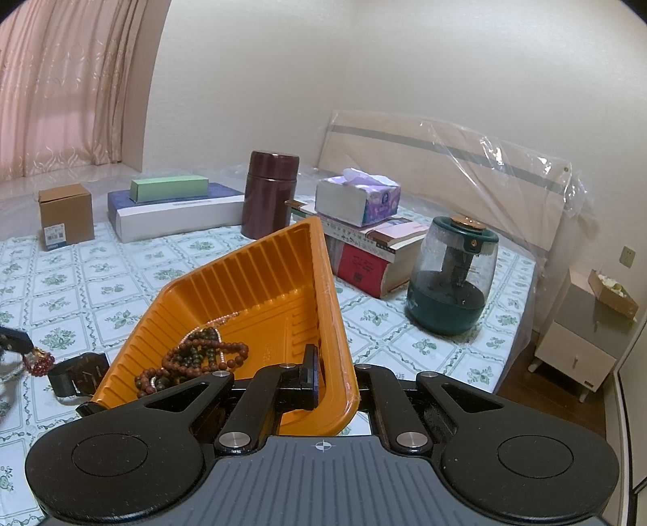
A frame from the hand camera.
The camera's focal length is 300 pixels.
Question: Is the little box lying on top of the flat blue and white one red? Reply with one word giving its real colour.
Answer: Green

Question: How far is the point at (475, 262) from where the picture was taken in centimetres? Roughly is fine.
Answer: approx. 36 cm

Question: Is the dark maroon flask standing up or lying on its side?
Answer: Standing upright

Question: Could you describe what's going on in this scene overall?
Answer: A black gripper is in front of a bed or similar surface covered with a pale patterned cloth, where an orange plastic tray is tilted up near a string of brown beads. Around it are boxes, books, a tissue pack, a dark flask and a clear container with a dark green base. Behind are a plastic-covered headboard, pale walls, a pink curtain and a small bedside cabinet.

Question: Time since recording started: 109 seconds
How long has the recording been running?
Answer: 109 seconds

Question: Tell me if the point at (483, 90) is farther away than the orange plastic tray @ (259, 278). Write 1 for yes and 0 for no.
Answer: 1

